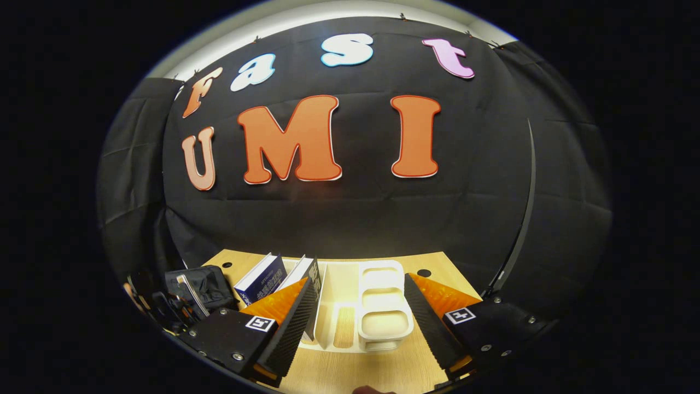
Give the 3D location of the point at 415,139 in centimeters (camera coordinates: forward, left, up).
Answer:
(46.4, -19.1, 20.9)

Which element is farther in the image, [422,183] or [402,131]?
[422,183]

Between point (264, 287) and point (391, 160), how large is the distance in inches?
19.28

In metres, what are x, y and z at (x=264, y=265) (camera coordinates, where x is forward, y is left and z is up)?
(0.297, 0.172, -0.145)

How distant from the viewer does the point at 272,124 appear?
17.44 inches

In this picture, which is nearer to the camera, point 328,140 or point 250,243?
point 328,140

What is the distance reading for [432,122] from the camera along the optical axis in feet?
1.439

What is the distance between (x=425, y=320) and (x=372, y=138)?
1.597 feet

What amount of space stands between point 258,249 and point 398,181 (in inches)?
26.23

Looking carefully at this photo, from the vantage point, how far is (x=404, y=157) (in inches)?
19.23

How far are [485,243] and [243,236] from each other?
110.9 centimetres

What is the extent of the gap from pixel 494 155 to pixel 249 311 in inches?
30.49

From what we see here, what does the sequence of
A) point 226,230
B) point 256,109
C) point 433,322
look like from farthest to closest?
point 226,230 > point 256,109 > point 433,322

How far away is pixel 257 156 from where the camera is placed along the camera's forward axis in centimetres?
48.7

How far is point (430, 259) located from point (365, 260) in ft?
0.916

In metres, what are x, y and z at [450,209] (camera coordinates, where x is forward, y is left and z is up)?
(0.571, -0.370, -0.033)

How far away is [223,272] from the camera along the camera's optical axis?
534 mm

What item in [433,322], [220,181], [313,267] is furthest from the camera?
[220,181]

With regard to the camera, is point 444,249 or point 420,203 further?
point 444,249

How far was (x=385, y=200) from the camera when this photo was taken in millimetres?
557

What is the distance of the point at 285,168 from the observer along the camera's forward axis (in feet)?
1.660

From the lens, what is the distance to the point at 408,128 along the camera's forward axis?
45.0 centimetres

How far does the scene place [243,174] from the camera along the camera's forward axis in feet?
1.697
